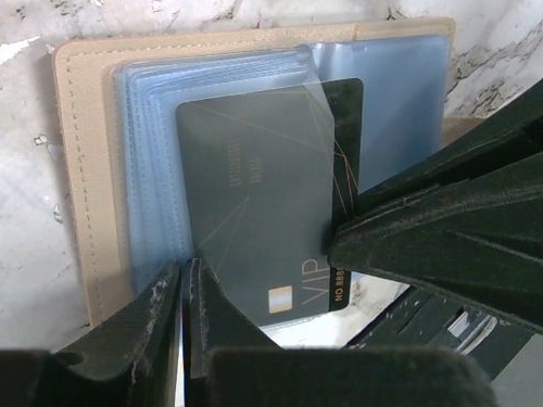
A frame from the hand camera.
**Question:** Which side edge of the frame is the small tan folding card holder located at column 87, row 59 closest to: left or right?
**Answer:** left

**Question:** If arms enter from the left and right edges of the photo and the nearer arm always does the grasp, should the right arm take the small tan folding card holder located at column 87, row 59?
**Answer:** no

